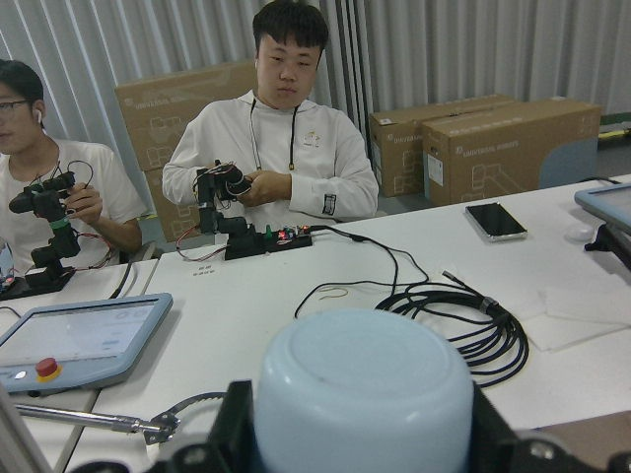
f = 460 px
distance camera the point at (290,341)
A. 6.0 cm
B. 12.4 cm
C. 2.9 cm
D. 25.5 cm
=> B. 12.4 cm
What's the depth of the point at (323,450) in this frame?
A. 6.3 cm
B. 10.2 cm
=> B. 10.2 cm
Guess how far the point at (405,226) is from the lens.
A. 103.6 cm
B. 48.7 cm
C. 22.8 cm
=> A. 103.6 cm
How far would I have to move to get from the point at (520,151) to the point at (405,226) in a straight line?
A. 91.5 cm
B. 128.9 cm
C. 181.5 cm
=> C. 181.5 cm
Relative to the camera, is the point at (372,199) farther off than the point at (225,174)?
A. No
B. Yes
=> B. Yes
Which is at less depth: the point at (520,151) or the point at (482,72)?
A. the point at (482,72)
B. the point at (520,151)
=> B. the point at (520,151)
